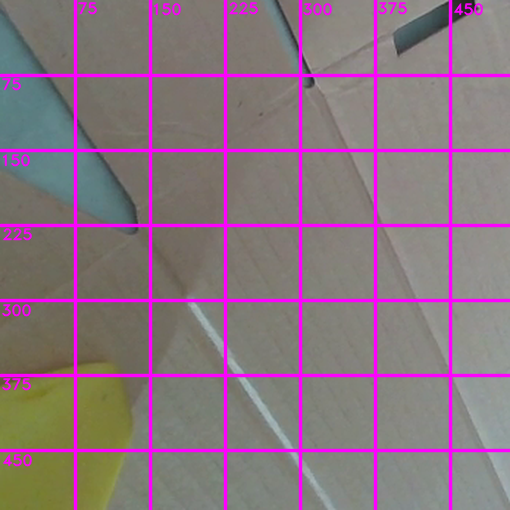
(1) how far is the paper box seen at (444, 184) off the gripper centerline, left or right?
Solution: 27 mm right.
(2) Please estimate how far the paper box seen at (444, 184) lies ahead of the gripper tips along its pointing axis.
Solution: 43 mm.
